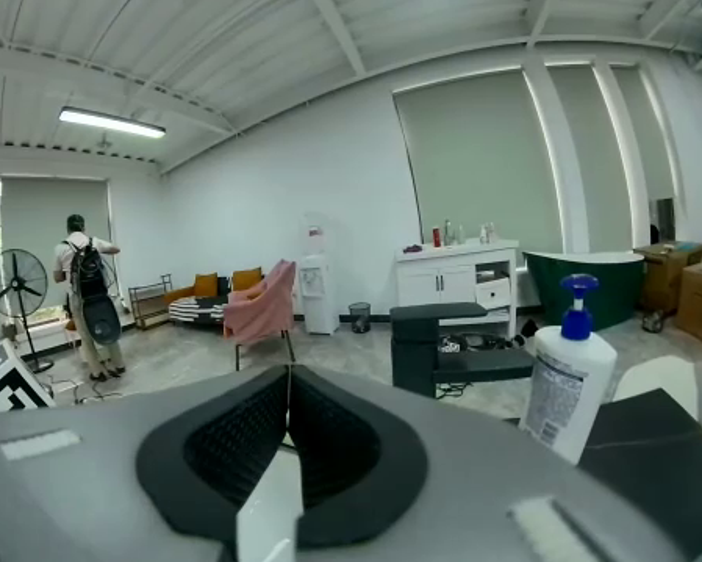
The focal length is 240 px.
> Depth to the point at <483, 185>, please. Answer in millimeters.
2137 mm
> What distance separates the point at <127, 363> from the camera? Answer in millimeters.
1656 mm
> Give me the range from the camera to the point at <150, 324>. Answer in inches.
104.2 in
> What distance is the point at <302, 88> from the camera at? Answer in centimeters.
204.5 cm
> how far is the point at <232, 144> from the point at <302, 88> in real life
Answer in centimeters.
127.2 cm
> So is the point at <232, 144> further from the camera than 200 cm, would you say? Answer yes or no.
yes
